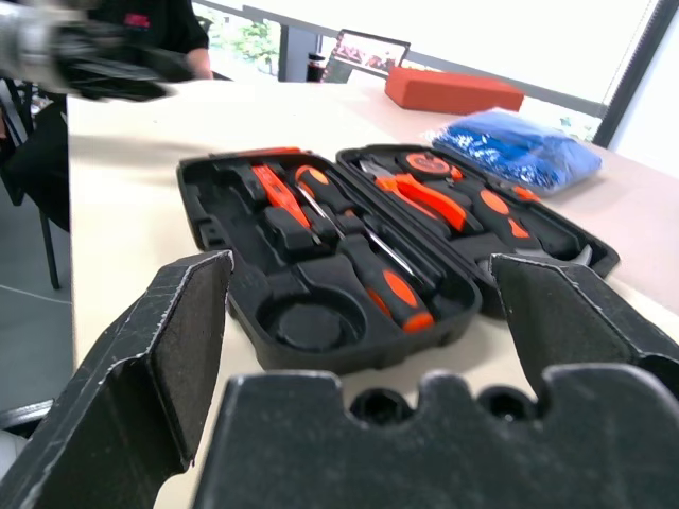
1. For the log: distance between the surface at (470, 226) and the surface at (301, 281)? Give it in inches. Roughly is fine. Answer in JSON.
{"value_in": 6}
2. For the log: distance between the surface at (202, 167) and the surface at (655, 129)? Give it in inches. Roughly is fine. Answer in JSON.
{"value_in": 33}
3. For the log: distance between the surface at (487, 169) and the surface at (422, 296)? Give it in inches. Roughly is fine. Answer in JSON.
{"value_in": 11}
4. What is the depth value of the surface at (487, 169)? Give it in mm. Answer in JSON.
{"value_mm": 486}
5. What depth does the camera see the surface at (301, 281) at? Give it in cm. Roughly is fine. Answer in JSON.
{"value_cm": 26}
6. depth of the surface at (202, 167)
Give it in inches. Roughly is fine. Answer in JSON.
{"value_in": 14}
